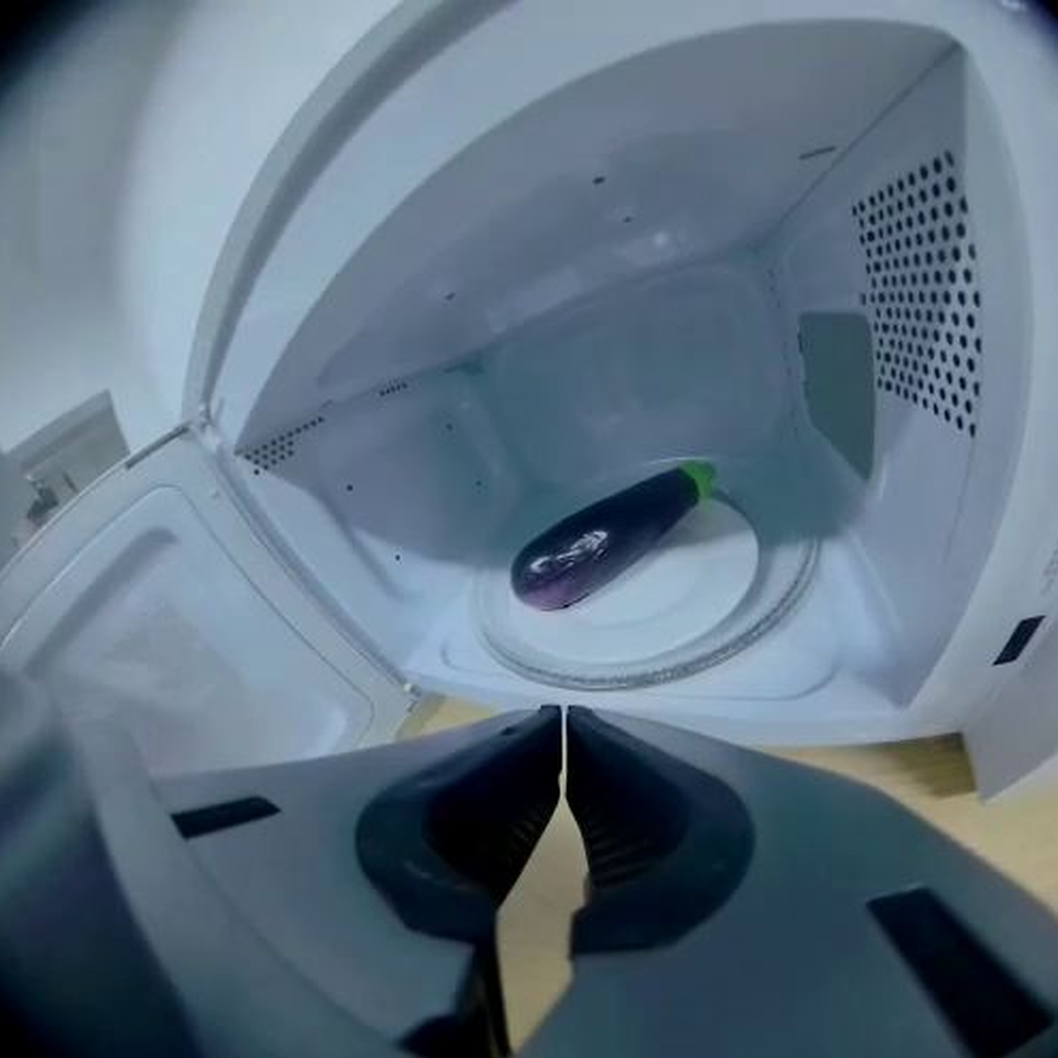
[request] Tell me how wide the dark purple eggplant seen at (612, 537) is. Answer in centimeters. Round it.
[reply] 4 centimeters, roughly.
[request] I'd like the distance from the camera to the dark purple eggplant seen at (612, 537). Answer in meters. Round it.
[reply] I'd estimate 0.18 meters.
